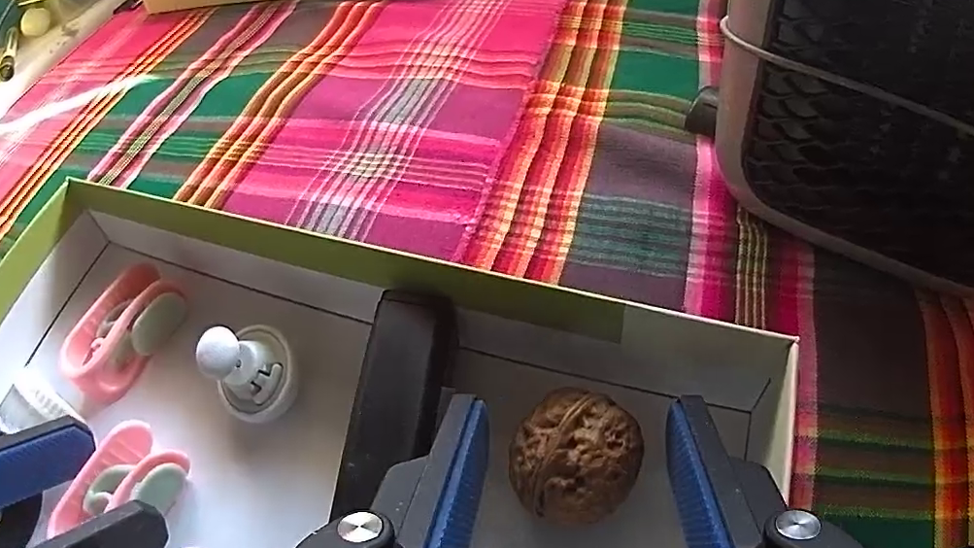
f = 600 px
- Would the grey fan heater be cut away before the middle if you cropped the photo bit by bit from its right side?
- Yes
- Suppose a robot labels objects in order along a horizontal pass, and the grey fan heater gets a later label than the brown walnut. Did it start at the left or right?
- Left
